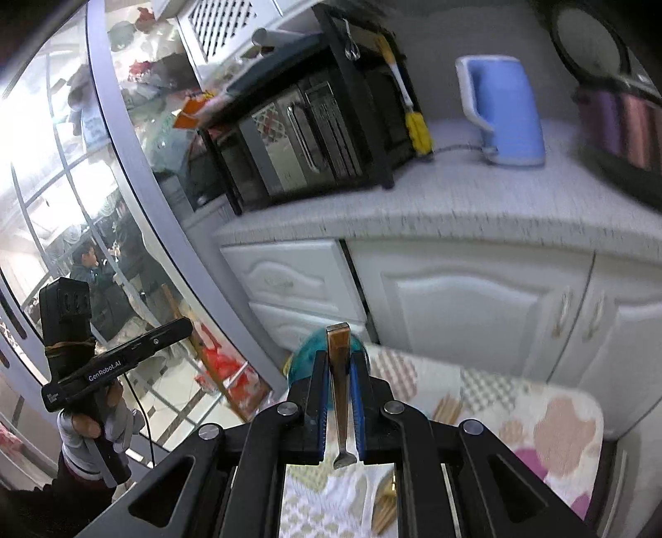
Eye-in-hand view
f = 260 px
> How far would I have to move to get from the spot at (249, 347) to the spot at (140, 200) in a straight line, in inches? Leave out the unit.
25.2
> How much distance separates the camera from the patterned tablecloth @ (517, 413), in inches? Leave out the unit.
11.2
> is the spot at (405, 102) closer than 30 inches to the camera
Yes.
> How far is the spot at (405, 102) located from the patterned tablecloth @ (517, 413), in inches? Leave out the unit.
26.2
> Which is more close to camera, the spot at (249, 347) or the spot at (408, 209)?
spot at (408, 209)
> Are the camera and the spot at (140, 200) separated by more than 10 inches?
Yes.
